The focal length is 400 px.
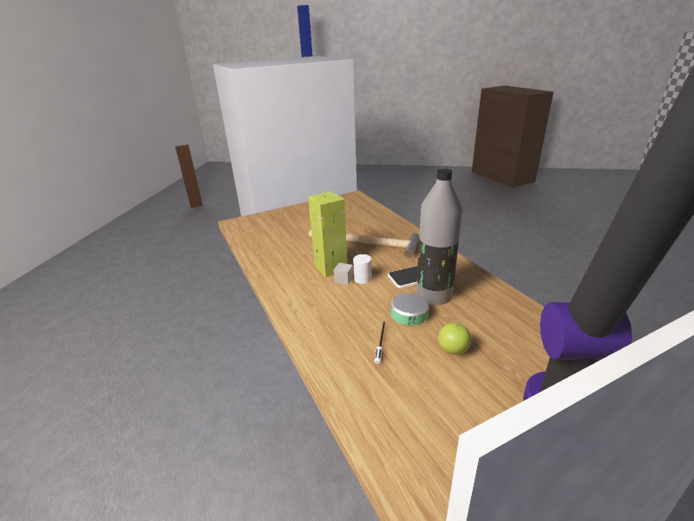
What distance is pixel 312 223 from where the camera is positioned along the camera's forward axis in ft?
3.442

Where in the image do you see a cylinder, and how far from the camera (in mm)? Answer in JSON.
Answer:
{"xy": [363, 268], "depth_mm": 1020}

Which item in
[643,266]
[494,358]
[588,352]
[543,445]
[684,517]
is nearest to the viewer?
[543,445]

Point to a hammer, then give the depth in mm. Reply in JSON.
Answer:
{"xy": [385, 242], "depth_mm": 1198}

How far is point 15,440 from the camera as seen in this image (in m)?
1.581

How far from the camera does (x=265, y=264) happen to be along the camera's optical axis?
1.151 meters

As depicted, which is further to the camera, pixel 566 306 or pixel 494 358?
pixel 494 358

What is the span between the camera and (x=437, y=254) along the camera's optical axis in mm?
887

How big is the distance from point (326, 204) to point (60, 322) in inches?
79.90

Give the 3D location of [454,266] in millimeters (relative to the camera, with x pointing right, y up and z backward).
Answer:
(243, -13, -917)

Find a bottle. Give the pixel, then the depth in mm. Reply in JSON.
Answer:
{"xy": [439, 240], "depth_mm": 870}

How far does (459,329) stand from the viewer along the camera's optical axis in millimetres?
789

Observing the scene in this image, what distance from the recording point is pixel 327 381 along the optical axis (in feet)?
2.504

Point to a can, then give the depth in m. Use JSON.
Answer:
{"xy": [409, 309], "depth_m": 0.887}

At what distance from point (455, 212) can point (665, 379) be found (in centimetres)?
50.4

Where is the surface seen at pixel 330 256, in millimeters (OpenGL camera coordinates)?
(-44, 10, -1054)

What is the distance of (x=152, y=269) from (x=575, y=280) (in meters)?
2.658

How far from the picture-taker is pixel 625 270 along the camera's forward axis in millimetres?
476

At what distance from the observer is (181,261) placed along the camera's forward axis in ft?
9.053

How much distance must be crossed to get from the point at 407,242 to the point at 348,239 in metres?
0.180

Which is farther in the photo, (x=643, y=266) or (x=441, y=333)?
(x=441, y=333)
